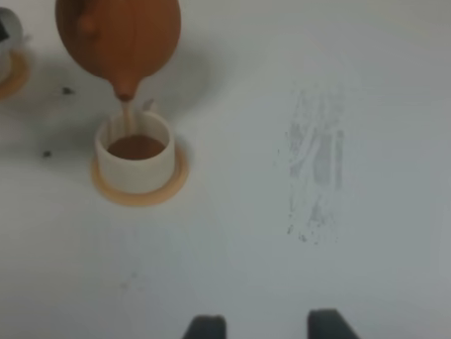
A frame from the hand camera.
Quick check: width of the filled teacup seen at [133, 151], in cm? 5.6 cm
Which of the filled teacup seen at [133, 151] and the tilted brown teapot seen at [120, 11] is the camera farther from? the filled teacup
Straight-line distance, the filled teacup seen at [133, 151] to the tilted brown teapot seen at [120, 11], in cm? 12.5 cm
